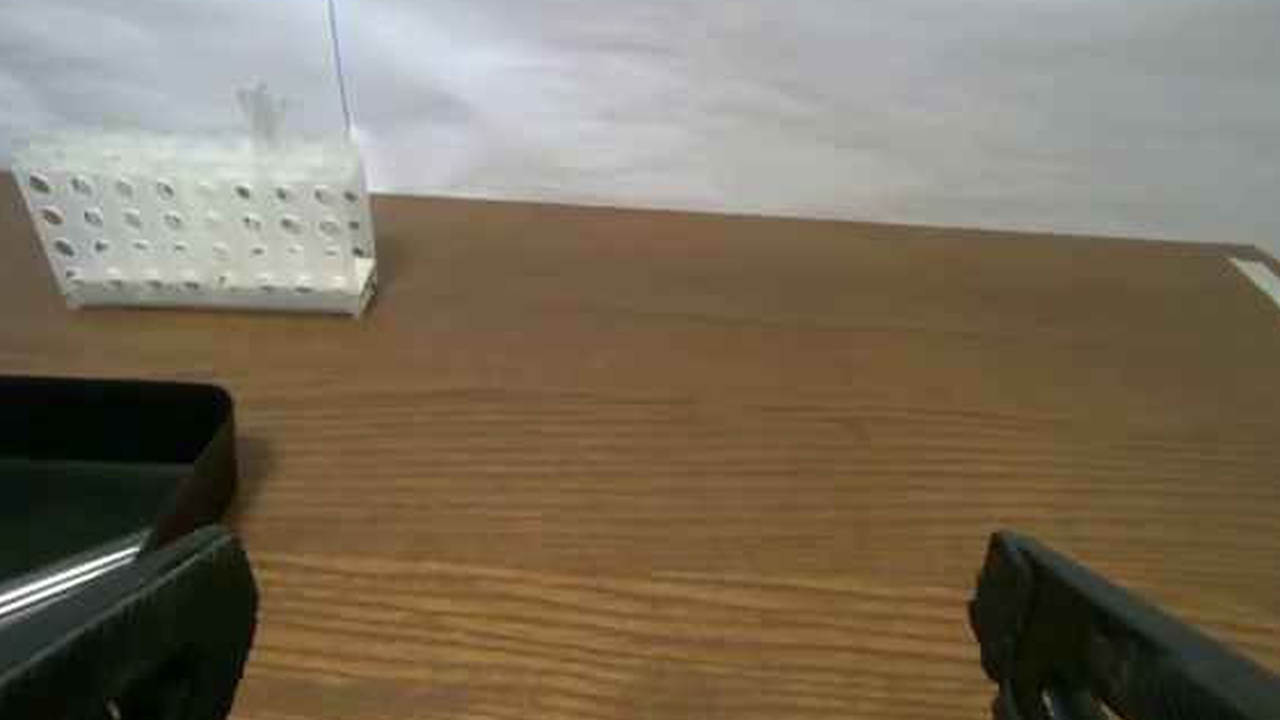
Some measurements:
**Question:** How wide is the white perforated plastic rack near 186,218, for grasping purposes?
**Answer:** I'd estimate 10.2 centimetres.

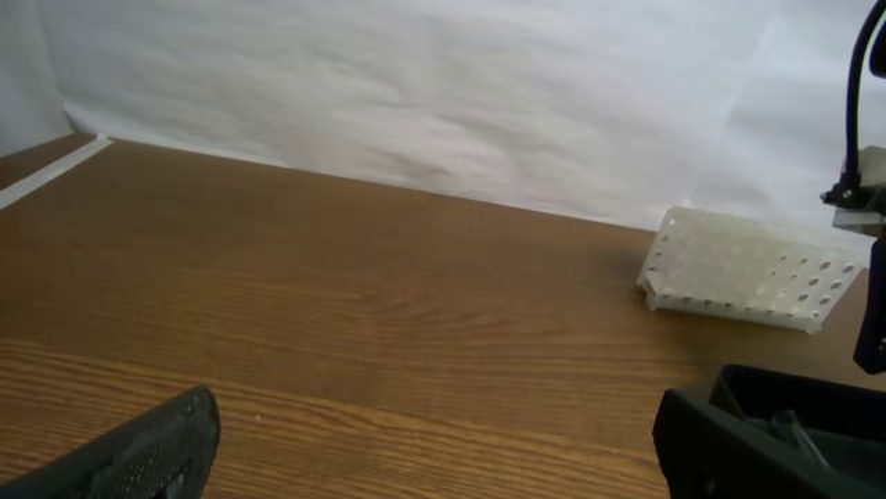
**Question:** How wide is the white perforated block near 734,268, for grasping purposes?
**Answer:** I'd estimate 10.2 centimetres.

